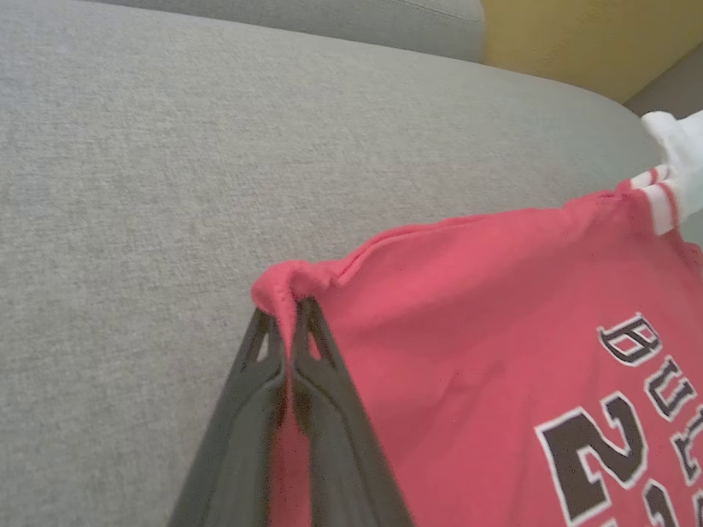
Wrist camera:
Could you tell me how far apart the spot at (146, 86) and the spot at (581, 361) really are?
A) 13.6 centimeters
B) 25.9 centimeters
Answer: B)
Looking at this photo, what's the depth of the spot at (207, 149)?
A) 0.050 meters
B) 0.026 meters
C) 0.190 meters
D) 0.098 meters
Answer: C)
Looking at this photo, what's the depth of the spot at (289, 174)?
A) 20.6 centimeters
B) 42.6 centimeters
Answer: A)
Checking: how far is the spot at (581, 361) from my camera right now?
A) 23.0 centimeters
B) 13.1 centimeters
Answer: A)
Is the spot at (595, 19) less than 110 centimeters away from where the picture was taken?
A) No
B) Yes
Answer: B)
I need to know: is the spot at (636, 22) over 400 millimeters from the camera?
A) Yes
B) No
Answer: A)
